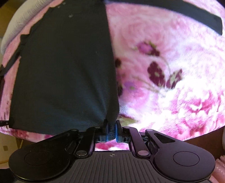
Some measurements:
[request] What is the true 3D distance from the spot at x=134, y=21 to the spot at x=45, y=68, in cm?
[reply] approximately 24.1 cm
[request] What is the true 3D distance from the spot at x=140, y=26 to the spot at x=191, y=32, in cm?
[reply] approximately 12.4 cm
[request] What is the true 3D distance from the spot at x=98, y=110 to the spot at x=79, y=42, in cm?
[reply] approximately 14.8 cm
[request] Which is farther out, the spot at x=164, y=23 or the spot at x=45, y=68?
[reply] the spot at x=45, y=68
[request] The spot at x=79, y=42 closer than 10 cm to the lens?
[reply] no
[request] Estimate the camera's range to the spot at x=98, y=110. (in cm)
[reply] approximately 17.5 cm
